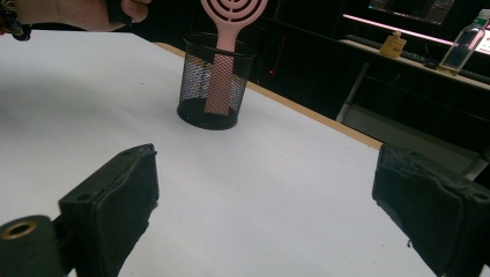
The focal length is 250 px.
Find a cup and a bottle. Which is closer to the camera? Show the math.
Cup: pixel (216, 68), depth ≈ 27.9 cm
Bottle: pixel (470, 37), depth ≈ 99.7 cm
Comparison: 27.9 < 99.7
Answer: cup
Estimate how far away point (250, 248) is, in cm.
18.2
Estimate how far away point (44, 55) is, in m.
0.376
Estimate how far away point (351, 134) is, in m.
0.466
